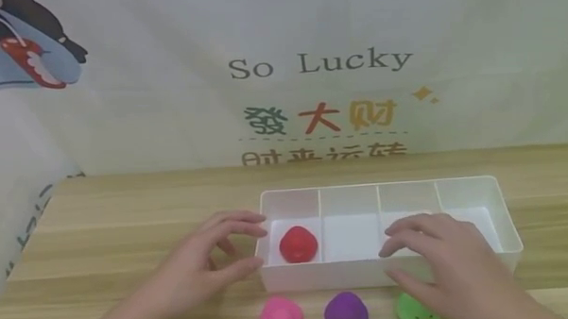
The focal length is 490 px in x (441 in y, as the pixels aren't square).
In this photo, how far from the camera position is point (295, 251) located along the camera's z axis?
590 mm

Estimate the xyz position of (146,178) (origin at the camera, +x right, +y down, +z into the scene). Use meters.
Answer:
(-0.216, 0.032, 0.797)

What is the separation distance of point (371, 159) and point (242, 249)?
0.845ft

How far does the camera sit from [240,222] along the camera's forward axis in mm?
567

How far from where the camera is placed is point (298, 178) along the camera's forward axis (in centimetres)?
72.1

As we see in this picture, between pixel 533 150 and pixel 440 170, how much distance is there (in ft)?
0.475

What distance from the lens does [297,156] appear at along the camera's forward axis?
0.737m

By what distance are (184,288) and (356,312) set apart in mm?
179

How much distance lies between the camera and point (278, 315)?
0.536m

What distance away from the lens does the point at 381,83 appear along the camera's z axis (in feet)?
1.926

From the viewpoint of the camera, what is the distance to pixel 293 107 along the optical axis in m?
0.629

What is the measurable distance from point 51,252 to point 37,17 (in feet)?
1.184

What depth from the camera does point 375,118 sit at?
64.6 centimetres

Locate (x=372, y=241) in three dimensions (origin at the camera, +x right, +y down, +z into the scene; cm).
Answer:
(10.3, 10.6, 57.4)

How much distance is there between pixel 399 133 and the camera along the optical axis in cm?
67.6

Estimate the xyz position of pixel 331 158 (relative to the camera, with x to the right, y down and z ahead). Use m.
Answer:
(0.073, -0.003, 0.735)
